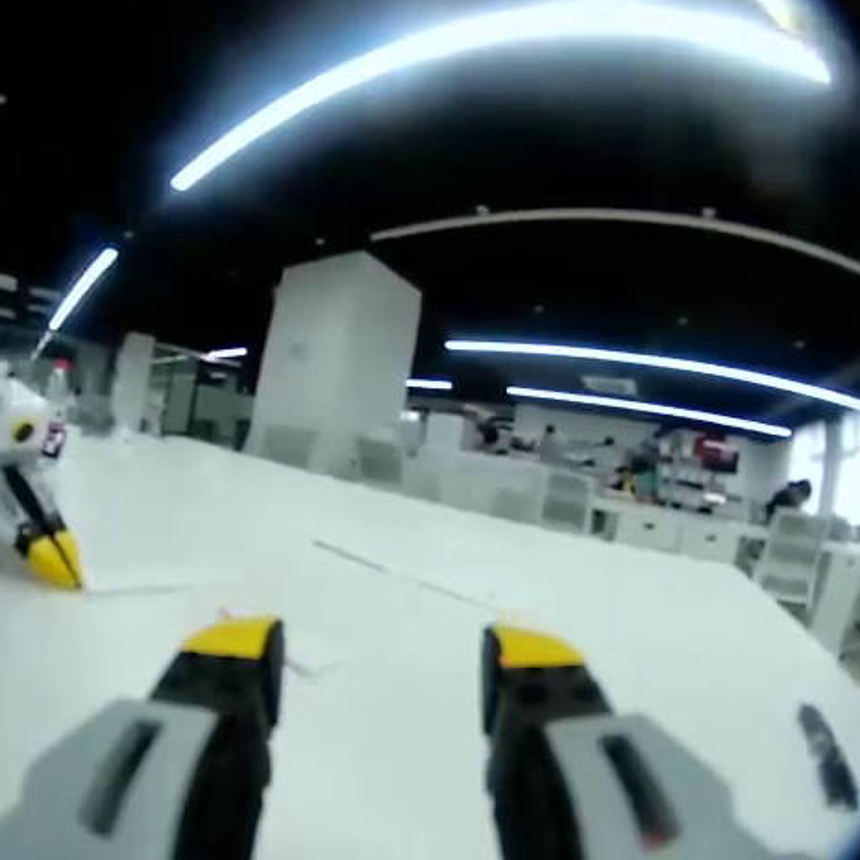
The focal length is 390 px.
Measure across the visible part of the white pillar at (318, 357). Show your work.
True size ≈ 138.1 cm
Edges: (265, 348), (407, 374)
Size in the image = sqrt((407 - 265)^2 + (374 - 348)^2) = 144 px
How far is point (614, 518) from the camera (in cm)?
190.6
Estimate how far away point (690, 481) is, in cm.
345.5
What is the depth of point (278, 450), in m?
3.206
